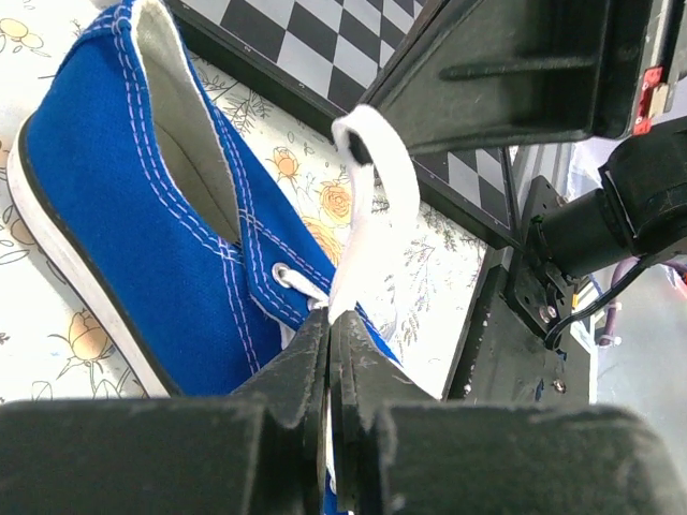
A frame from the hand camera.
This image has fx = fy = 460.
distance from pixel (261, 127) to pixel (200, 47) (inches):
2
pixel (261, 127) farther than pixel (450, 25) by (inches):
5
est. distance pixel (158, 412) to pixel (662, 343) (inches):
24
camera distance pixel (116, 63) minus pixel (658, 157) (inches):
-7
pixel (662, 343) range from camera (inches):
20
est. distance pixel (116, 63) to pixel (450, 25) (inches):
4
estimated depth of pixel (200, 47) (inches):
10
